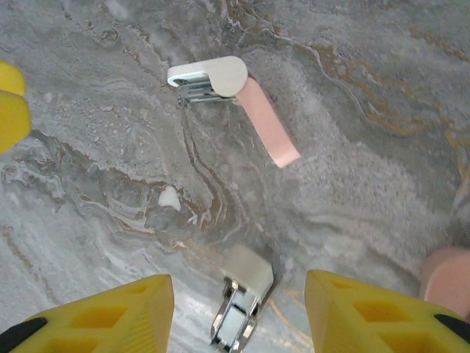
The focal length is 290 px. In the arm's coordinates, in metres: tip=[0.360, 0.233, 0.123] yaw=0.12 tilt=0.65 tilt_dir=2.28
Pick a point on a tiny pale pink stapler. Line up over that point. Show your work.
Tiny pale pink stapler: pixel (221, 79)
Going straight down, the gripper lands at: (301, 242)
Gap right in the image ≈ -0.041 m
Gap up in the image ≈ 0.107 m
Image right, in the arm's axes = (cos(yaw), sin(yaw)) = (cos(0.12), sin(0.12)) = (0.993, 0.120)
Image up, in the arm's axes = (-sin(yaw), cos(yaw)) = (-0.120, 0.993)
Move = gap right × image right + gap up × image up = -0.041 × (0.993, 0.120) + 0.107 × (-0.120, 0.993) = (-0.054, 0.101) m
Goal = tip + move = (0.360, 0.233) + (-0.054, 0.101) = (0.306, 0.334) m
Length of the move = √((-0.054)² + 0.101²) = 0.115 m
Already lined up (within 0.02 m)? 0.115 ≥ 0.02, so no
